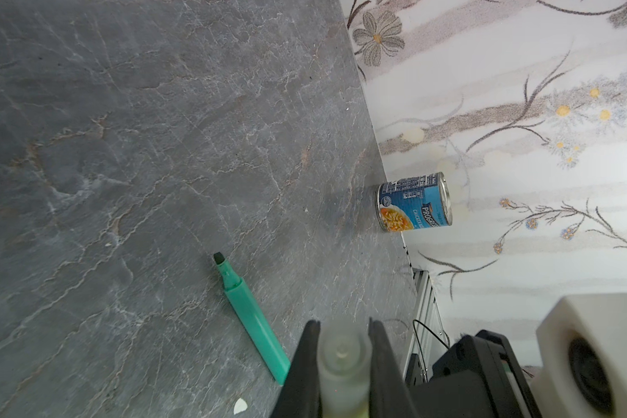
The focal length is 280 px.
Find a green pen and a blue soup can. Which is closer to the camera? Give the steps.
Green pen: at (250, 314), depth ~ 21.0 cm
Blue soup can: at (414, 199), depth ~ 45.5 cm
Depths: 21.0 < 45.5
Answer: green pen
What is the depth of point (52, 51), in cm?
14.6
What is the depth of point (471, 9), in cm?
51.4
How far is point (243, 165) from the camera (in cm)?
24.4
